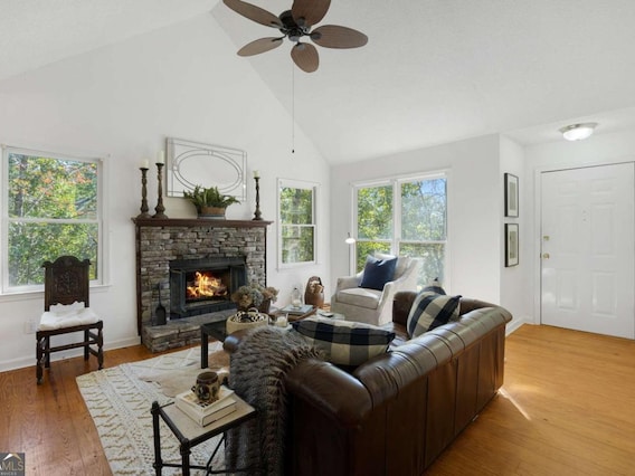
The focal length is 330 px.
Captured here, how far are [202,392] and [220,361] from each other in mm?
1967

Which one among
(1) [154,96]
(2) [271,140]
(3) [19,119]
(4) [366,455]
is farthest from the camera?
(2) [271,140]

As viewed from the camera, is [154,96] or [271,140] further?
[271,140]

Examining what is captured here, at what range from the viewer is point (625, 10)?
100 inches

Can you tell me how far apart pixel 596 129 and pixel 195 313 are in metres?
5.28

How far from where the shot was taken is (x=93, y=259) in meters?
3.60

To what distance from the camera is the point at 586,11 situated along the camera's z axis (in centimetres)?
262

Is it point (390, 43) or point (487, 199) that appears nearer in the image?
point (390, 43)

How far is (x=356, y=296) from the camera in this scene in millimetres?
4171

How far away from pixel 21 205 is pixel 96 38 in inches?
69.3

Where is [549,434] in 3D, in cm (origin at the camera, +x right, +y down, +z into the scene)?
(151, 127, 218)

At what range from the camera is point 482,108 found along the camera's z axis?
151 inches

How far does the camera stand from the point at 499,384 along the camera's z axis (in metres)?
2.63

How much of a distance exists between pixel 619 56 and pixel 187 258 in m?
4.71

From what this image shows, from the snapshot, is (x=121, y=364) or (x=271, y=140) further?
(x=271, y=140)

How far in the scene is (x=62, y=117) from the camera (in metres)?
3.30

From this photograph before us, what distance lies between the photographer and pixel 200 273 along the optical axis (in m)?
4.28

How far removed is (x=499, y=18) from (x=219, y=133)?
3316 mm

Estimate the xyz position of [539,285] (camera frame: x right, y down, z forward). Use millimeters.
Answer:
(3070, 657, 4645)

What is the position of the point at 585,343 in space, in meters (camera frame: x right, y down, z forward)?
(3.08, 1.22, 3.87)

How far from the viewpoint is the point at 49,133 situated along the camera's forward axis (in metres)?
3.24

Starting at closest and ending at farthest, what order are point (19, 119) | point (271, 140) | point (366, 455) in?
point (366, 455) → point (19, 119) → point (271, 140)

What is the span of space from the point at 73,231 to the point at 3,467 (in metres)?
2.28
